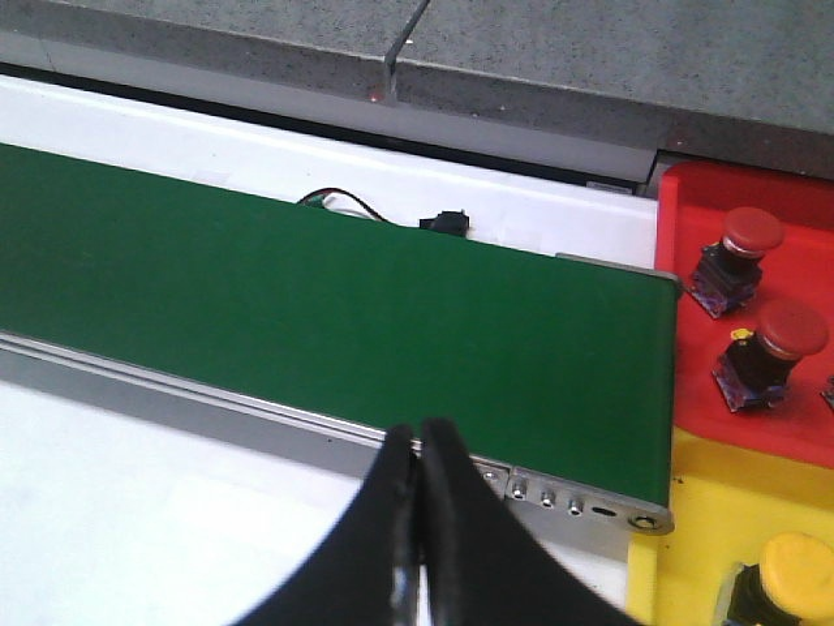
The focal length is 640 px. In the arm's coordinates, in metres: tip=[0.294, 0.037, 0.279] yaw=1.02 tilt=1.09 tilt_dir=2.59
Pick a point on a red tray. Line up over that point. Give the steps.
Red tray: at (795, 429)
Where the gripper would land: below the picture
Offset right in the picture ≈ 0.229 m
Offset up in the picture ≈ 0.152 m
Picture right, in the arm's axes = (cos(yaw), sin(yaw)) = (cos(1.02), sin(1.02)) = (0.523, 0.852)
Picture up, in the arm's axes = (-sin(yaw), cos(yaw)) = (-0.852, 0.523)
Move = offset right × picture right + offset up × picture up = 0.229 × (0.523, 0.852) + 0.152 × (-0.852, 0.523) = (-0.010, 0.275) m
New position = tip + move = (0.294, 0.037) + (-0.010, 0.275) = (0.284, 0.312) m
Length of the move = √((-0.010)² + 0.275²) = 0.275 m
Lined up before the move (within 0.02 m)? 0.275 ≥ 0.02, so no
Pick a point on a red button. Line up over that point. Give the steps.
Red button: at (751, 227)
Where the gripper would land: below the picture
Offset right in the picture ≈ 0.210 m
Offset up in the picture ≈ 0.254 m
Picture right, in the arm's axes = (cos(yaw), sin(yaw)) = (cos(1.02), sin(1.02)) = (0.523, 0.852)
Picture up, in the arm's axes = (-sin(yaw), cos(yaw)) = (-0.852, 0.523)
Move = offset right × picture right + offset up × picture up = 0.210 × (0.523, 0.852) + 0.254 × (-0.852, 0.523) = (-0.107, 0.312) m
New position = tip + move = (0.294, 0.037) + (-0.107, 0.312) = (0.187, 0.349) m
Length of the move = √((-0.107)² + 0.312²) = 0.330 m
Lined up before the move (within 0.02 m)? 0.330 ≥ 0.02, so no
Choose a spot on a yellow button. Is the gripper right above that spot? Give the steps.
Yellow button: at (798, 564)
Where the gripper would land: below the picture
Offset right in the picture ≈ 0.161 m
Offset up in the picture ≈ 0.047 m
Picture right, in the arm's axes = (cos(yaw), sin(yaw)) = (cos(1.02), sin(1.02)) = (0.523, 0.852)
Picture up, in the arm's axes = (-sin(yaw), cos(yaw)) = (-0.852, 0.523)
Move = offset right × picture right + offset up × picture up = 0.161 × (0.523, 0.852) + 0.047 × (-0.852, 0.523) = (0.044, 0.162) m
New position = tip + move = (0.294, 0.037) + (0.044, 0.162) = (0.338, 0.199) m
Length of the move = √(0.044² + 0.162²) = 0.168 m
Lined up (within 0.02 m)? 0.168 ≥ 0.02, so no
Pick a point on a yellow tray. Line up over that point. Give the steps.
Yellow tray: at (736, 496)
Where the gripper would land: below the picture
Offset right in the picture ≈ 0.180 m
Offset up in the picture ≈ 0.112 m
Picture right, in the arm's axes = (cos(yaw), sin(yaw)) = (cos(1.02), sin(1.02)) = (0.523, 0.852)
Picture up, in the arm's axes = (-sin(yaw), cos(yaw)) = (-0.852, 0.523)
Move = offset right × picture right + offset up × picture up = 0.180 × (0.523, 0.852) + 0.112 × (-0.852, 0.523) = (-0.001, 0.212) m
New position = tip + move = (0.294, 0.037) + (-0.001, 0.212) = (0.293, 0.249) m
Length of the move = √((-0.001)² + 0.212²) = 0.212 m
Lined up before the move (within 0.02 m)? 0.212 ≥ 0.02, so no
